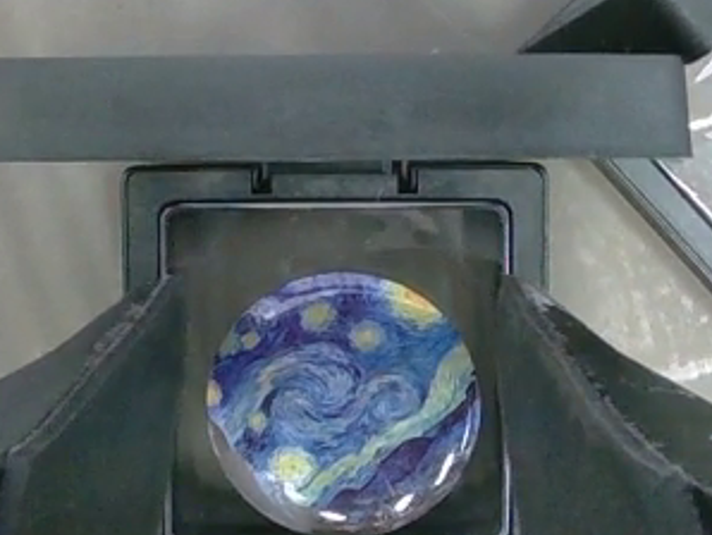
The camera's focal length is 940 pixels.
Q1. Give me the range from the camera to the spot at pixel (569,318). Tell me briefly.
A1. Roughly 125 mm.

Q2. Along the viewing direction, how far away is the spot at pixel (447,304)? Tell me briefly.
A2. About 141 mm.

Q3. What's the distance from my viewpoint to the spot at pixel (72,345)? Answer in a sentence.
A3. It's 114 mm away.

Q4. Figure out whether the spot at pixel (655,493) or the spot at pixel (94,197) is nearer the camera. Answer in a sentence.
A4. The spot at pixel (655,493) is closer.

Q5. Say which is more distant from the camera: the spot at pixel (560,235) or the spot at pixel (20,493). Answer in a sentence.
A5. I think the spot at pixel (560,235).

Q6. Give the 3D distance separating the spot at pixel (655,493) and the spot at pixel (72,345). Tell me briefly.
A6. Around 70 mm.

